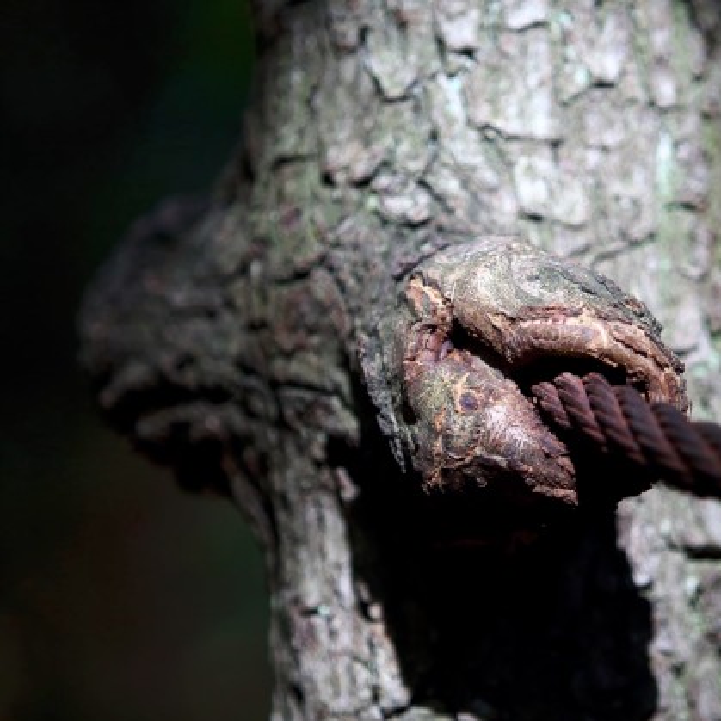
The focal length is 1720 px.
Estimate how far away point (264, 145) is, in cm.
58.5
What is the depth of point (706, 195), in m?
0.573
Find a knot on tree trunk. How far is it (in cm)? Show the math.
Location: (499, 363)
Endpoints: (451, 508), (561, 260)
Size in the image = √((561 − 451)² + (508 − 260)²) = 271 px
Physical size ≈ 7.0 cm
Distance = focal length × physical size ÷ size in the image = 1720 × 7.0 ÷ 271 = 44.4 cm
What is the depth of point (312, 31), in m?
0.574
